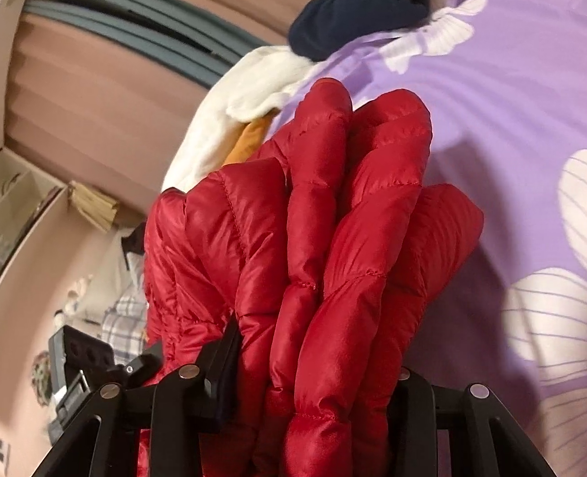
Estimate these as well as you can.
### Give me the range from the camera to the point at (288, 169).
1. 17.7 centimetres
2. 7.5 centimetres
3. 11.6 centimetres
4. 27.2 centimetres
3. 11.6 centimetres

### The point at (249, 372) is it farther from camera than the point at (183, 324)?
1. No
2. Yes
1. No

### Tell me if the point at (104, 130) is nearer to the camera than 60 centimetres.
1. No
2. Yes
1. No

### Tell me which of the point at (304, 90) and the point at (135, 312) is more distant from the lens.
1. the point at (304, 90)
2. the point at (135, 312)
2. the point at (135, 312)

### How far away does the point at (148, 99) sit from the point where this was shot?
1. 259.8 centimetres
2. 120.7 centimetres
3. 177.1 centimetres
4. 82.2 centimetres
2. 120.7 centimetres

### Find the distance between the point at (135, 312) and the point at (304, 90).
1. 122.8 centimetres
2. 445.7 centimetres
3. 233.9 centimetres
4. 849.3 centimetres
1. 122.8 centimetres

### Straight-line distance, the point at (249, 372) to the point at (148, 99)?
1. 332.2 centimetres
2. 157.1 centimetres
3. 702.6 centimetres
2. 157.1 centimetres

